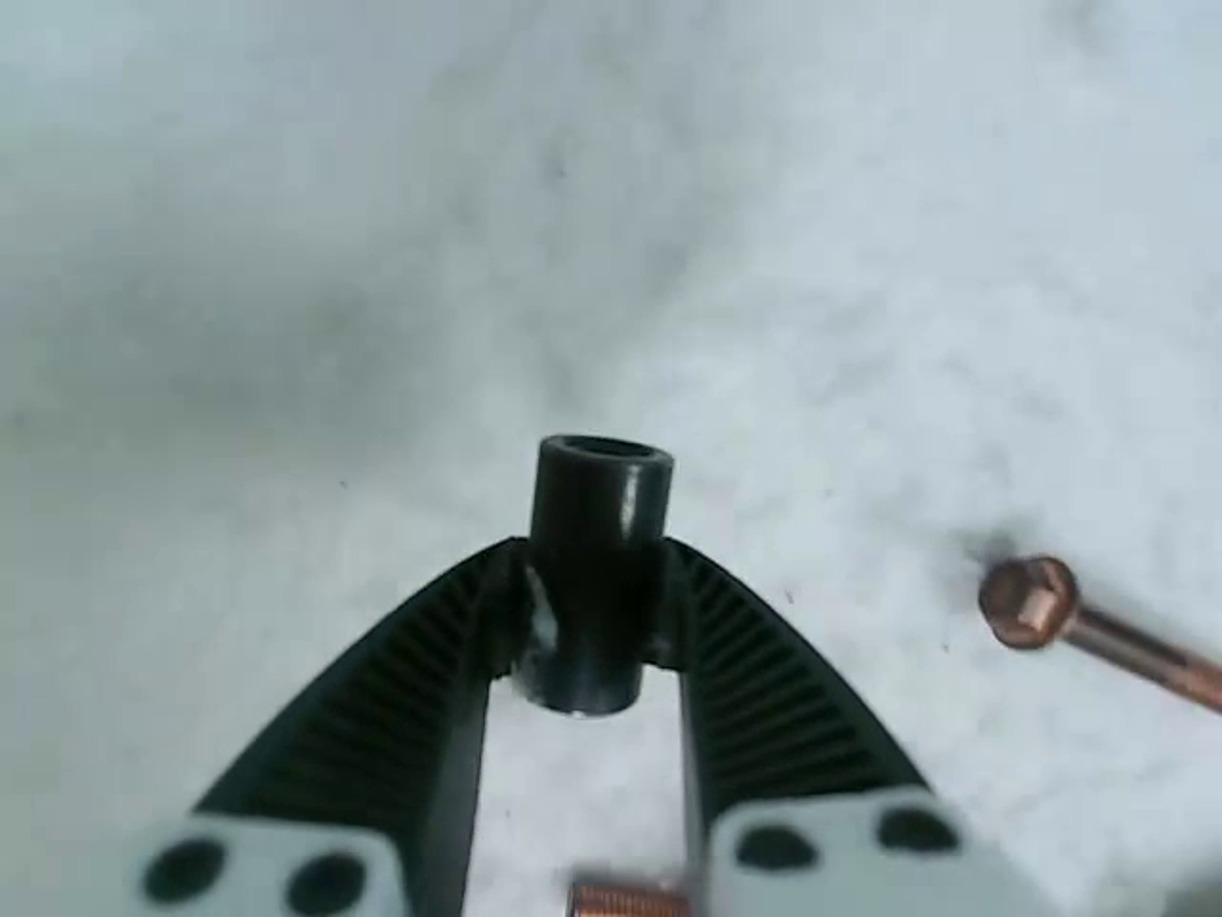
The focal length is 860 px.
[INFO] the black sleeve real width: 1.9 cm
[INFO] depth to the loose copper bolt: 15.8 cm
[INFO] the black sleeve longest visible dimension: 4.0 cm
